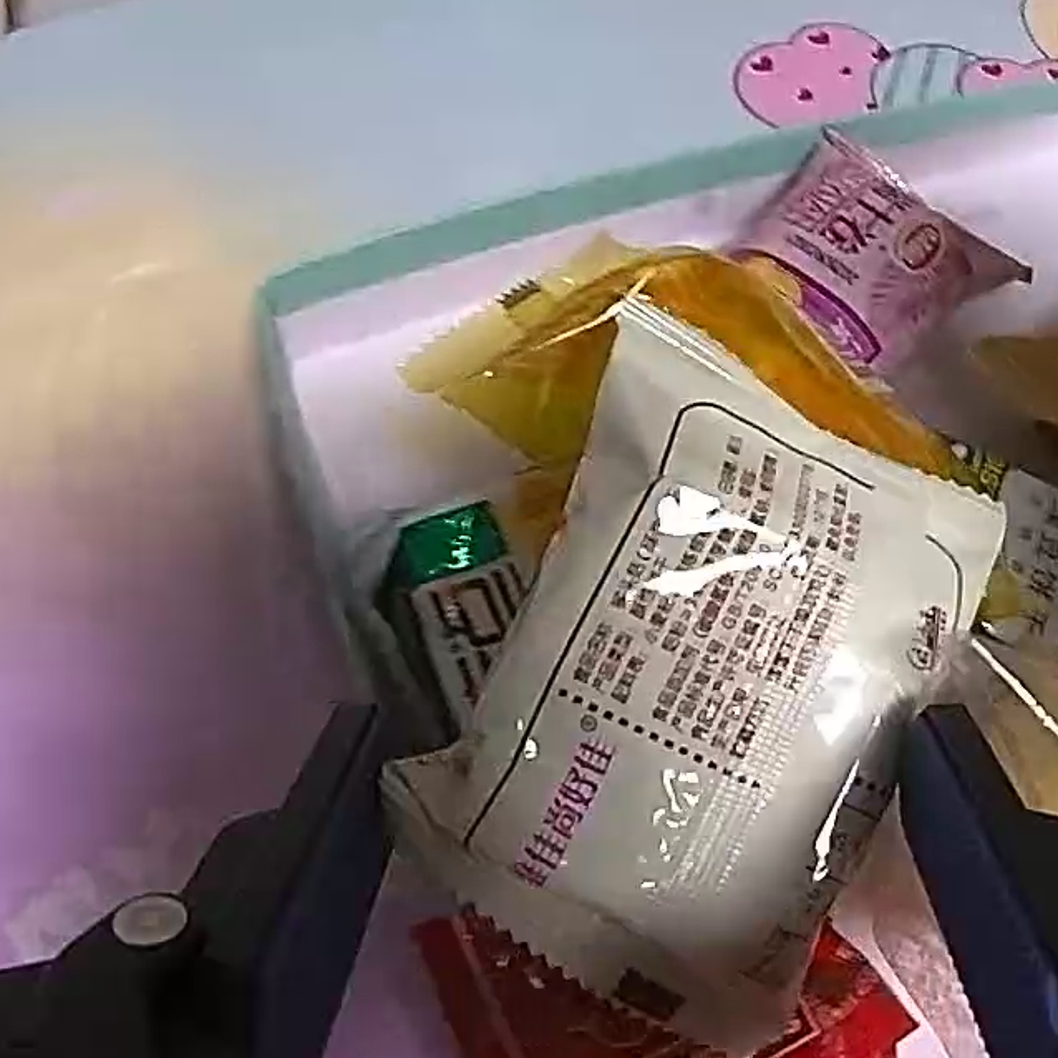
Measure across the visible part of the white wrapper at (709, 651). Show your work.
Real span ≈ 7.6 cm
Endpoints: (554, 963), (820, 430)
Apparent span = √((820 − 554)² + (963 − 430)²) = 596 px
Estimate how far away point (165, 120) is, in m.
0.27
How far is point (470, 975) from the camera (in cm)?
12.8
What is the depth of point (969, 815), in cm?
9.5
